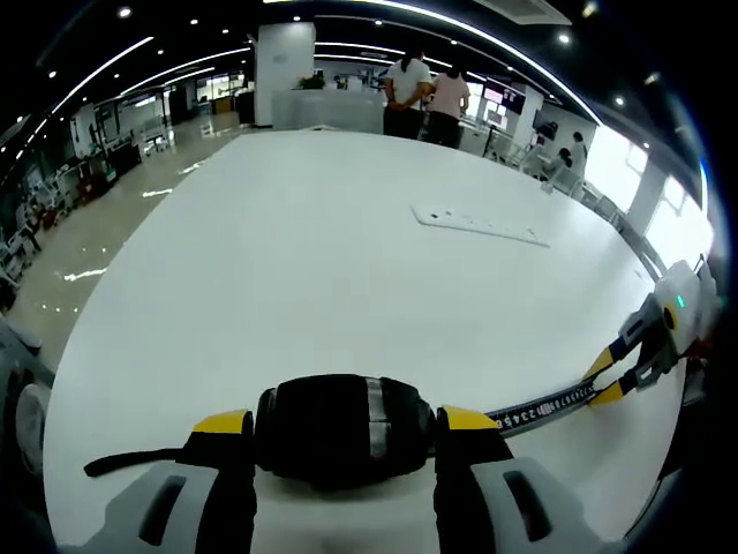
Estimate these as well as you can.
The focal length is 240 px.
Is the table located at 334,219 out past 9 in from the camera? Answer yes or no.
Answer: yes
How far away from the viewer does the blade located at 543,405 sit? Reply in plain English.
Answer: Along the camera's viewing axis, the blade located at 543,405 is 6.0 in out.
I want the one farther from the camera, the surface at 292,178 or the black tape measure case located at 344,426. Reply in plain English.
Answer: Comparing the black tape measure case located at 344,426 and the surface at 292,178, the more distant object is the surface at 292,178.
